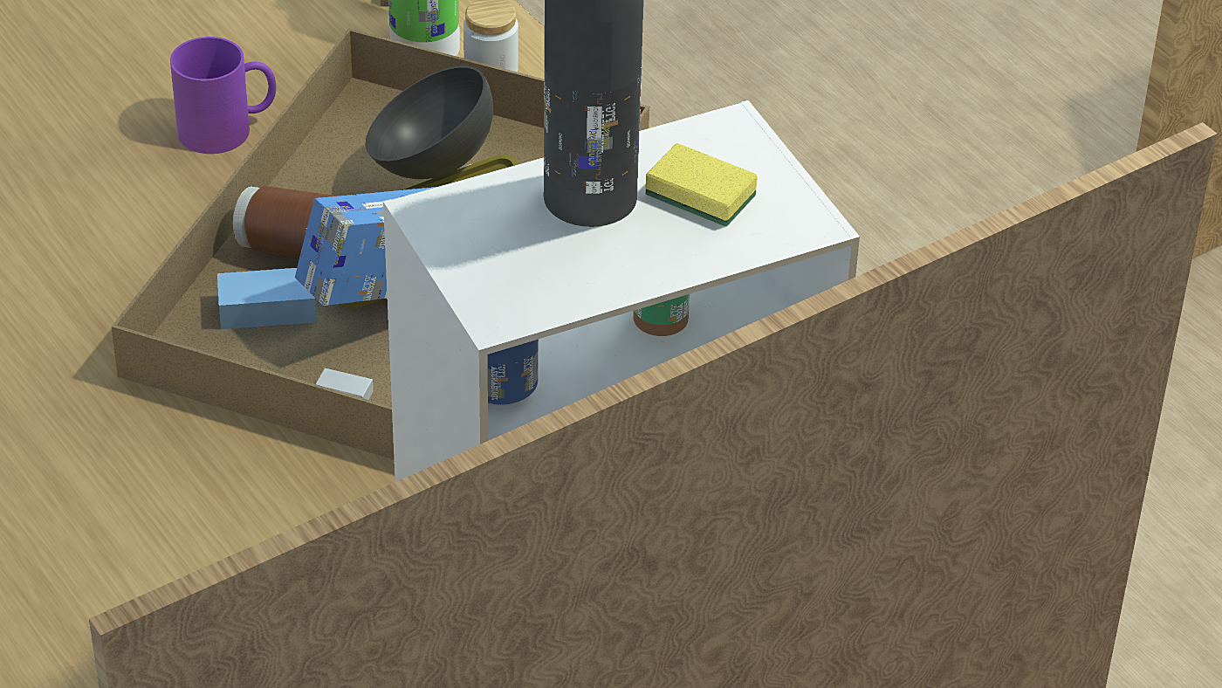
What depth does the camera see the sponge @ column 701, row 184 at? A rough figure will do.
around 2.7 metres
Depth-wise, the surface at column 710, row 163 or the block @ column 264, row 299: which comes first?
the surface at column 710, row 163
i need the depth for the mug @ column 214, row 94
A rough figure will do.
around 3.5 metres
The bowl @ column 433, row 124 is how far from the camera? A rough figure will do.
around 3.5 metres
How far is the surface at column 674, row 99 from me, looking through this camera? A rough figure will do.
around 4.8 metres
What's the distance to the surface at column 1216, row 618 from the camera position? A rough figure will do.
around 4.0 metres
